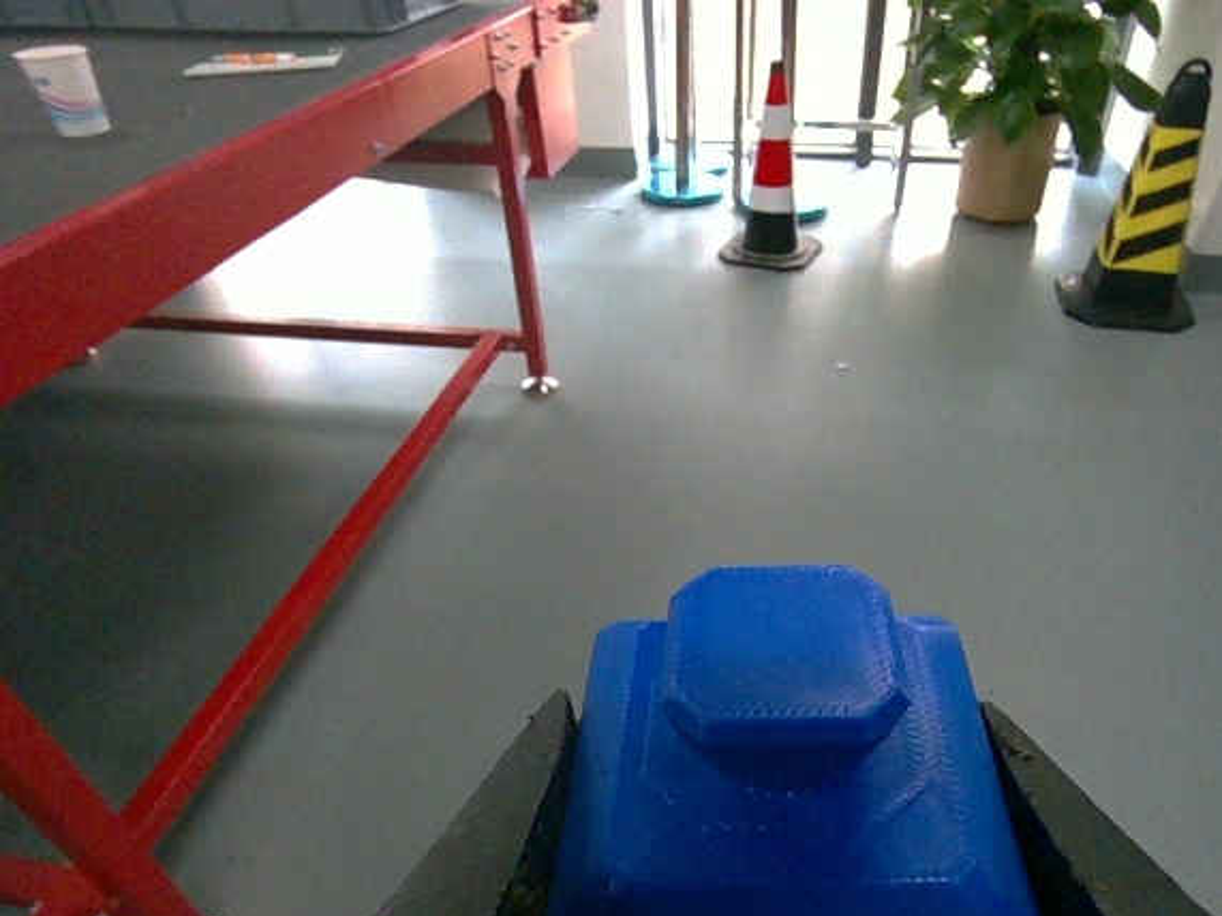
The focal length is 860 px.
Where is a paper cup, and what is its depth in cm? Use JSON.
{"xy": [63, 90], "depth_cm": 97.9}
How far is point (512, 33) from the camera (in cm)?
166.1
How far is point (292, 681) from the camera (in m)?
1.391
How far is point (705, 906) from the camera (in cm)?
6.8
